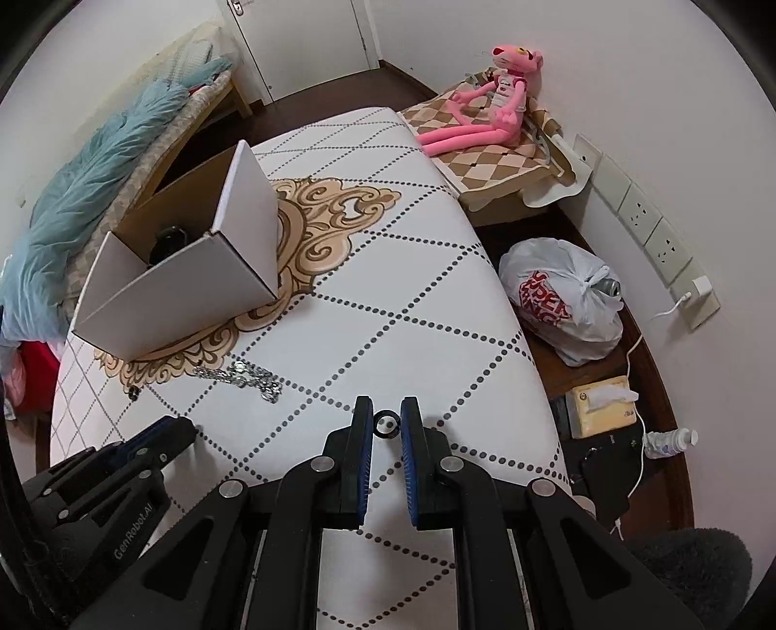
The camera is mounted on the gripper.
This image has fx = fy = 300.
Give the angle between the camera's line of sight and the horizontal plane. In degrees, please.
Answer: 60
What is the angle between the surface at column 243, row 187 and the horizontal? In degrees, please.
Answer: 88
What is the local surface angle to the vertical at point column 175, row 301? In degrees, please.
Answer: 1
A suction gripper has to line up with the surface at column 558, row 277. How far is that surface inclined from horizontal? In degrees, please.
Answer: 29
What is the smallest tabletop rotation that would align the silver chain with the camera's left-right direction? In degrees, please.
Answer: 13
